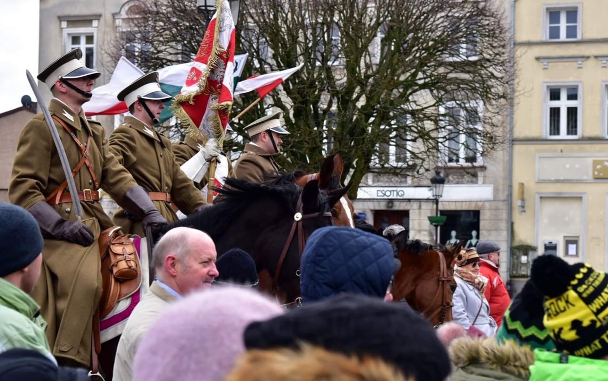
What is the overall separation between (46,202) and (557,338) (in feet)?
11.9

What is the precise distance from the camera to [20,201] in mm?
4977

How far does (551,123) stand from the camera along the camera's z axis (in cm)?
2817

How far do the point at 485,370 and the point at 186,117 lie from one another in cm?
551

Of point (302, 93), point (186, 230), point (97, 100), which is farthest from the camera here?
point (302, 93)

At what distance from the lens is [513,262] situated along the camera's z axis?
1078 inches

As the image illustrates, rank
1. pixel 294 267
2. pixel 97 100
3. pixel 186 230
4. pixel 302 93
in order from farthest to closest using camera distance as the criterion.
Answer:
pixel 302 93
pixel 97 100
pixel 294 267
pixel 186 230

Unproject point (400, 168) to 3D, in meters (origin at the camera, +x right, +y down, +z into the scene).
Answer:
(2.47, -0.55, 20.11)

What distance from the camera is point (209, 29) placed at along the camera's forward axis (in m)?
8.15

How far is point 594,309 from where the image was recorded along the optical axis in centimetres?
249

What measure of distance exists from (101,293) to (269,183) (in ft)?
4.23

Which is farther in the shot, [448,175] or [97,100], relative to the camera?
[448,175]

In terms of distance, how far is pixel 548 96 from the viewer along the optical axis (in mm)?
27969

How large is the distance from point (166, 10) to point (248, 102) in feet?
13.5

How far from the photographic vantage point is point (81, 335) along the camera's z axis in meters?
4.78

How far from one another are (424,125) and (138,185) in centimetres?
1564

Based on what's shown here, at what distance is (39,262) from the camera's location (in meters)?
2.83

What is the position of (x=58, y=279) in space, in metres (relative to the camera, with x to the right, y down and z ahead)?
(-1.52, 0.55, 4.86)

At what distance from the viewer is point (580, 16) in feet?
91.6

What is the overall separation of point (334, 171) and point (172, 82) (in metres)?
6.67

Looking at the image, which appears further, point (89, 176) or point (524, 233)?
point (524, 233)

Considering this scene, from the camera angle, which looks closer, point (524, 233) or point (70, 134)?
point (70, 134)

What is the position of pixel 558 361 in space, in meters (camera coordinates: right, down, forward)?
(0.82, 0.55, 2.54)
